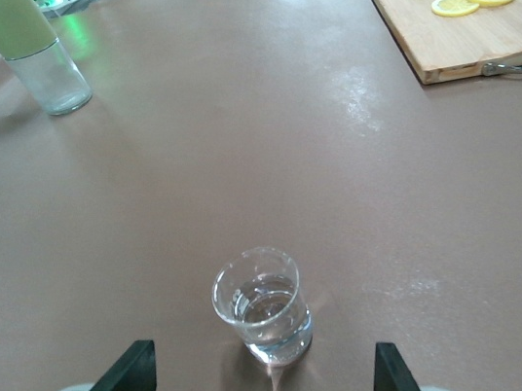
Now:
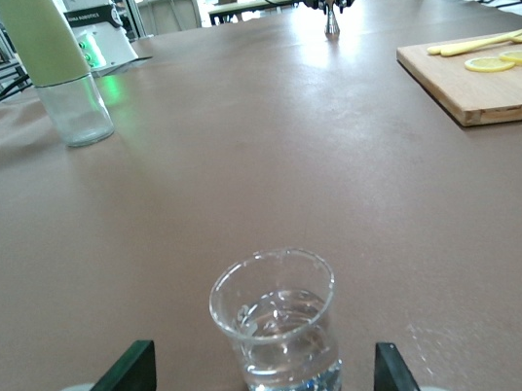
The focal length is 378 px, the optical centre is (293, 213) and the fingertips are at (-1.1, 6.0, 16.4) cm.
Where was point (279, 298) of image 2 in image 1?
[262, 281]
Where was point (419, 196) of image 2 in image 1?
[379, 165]
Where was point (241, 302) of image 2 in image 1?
[234, 289]
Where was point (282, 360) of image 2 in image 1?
[269, 326]
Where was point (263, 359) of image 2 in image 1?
[255, 331]
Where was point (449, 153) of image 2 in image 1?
[408, 116]
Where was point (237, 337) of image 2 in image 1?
[235, 324]
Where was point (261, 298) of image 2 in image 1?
[249, 281]
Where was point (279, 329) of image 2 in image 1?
[263, 301]
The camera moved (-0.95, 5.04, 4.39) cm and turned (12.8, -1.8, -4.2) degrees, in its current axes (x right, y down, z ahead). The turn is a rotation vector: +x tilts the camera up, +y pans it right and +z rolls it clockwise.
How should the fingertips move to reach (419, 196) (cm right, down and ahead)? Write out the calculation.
Same point in image 1: (379, 165)
Lens distortion: small
Without the rotation = (379, 165) rotated by (-12.8, 1.8, 4.2) degrees = (392, 257)
Shift in y = 257 - 196 = 61 px
Pixels from centre = 257 - 213 = 44 px
Depth = (focal length * move down - pixels from centre * move ahead) / shift = (378 * 5.04 - 44 * 4.39) / 61 = (1905.12 - 193.16) / 61 = 1711.96 / 61 = 28.1 cm
Right of the camera = (x - centre x) * depth / focal length = (419 - 293) * 28.1 / 378 = 9.4 cm
Down from the camera = (y - centre y) * depth / focal length = (196 - 213) * 28.1 / 378 = -1.3 cm
From the fingertips = (right, down, depth) - fingertips = (9.4, -1.3, 28.1) - (-1.1, 6.0, 16.4) = (10.5, -7.3, 11.7) cm
If I closed now, would that point be between the fingertips? no
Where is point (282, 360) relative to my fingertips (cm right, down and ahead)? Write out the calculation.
Same point in image 1: (269, 326)
Lens distortion: small
Without the rotation = (269, 326) rotated by (-12.8, 1.8, 4.2) degrees = (267, 424)
Shift in y = 424 - 360 = 64 px
Pixels from centre = 424 - 213 = 211 px
Depth = (focal length * move down - pixels from centre * move ahead) / shift = (378 * 5.04 - 211 * 4.39) / 64 = (1905.12 - 926.29) / 64 = 978.83 / 64 = 15.3 cm
Right of the camera = (x - centre x) * depth / focal length = (282 - 293) * 15.3 / 378 = -0.4 cm
Down from the camera = (y - centre y) * depth / focal length = (360 - 213) * 15.3 / 378 = 6.0 cm
From the fingertips = (right, down, depth) - fingertips = (-0.4, 6.0, 15.3) - (-1.1, 6.0, 16.4) = (0.7, 0.0, -1.1) cm
If I closed now, would that point be between the fingertips? yes
